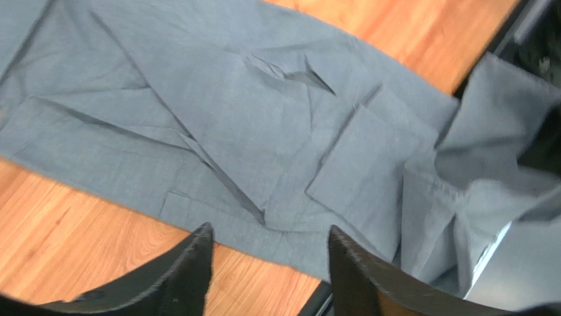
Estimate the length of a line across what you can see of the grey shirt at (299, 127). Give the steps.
Real size ≈ 27.1 cm
Edge pixels: (267, 260), (325, 23)
Size in pixels = √((325 − 267)² + (260 − 23)²) = 244 px
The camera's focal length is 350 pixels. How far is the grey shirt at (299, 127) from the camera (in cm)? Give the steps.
Distance = focal length × real size ÷ size in pixels = 350 × 27.1 ÷ 244 = 38.9 cm
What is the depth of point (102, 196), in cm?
34.3
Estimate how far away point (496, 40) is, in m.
0.432
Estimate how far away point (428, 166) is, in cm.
38.3
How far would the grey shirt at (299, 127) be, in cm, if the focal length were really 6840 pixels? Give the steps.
Distance = focal length × real size ÷ size in pixels = 6840 × 27.1 ÷ 244 = 759.7 cm
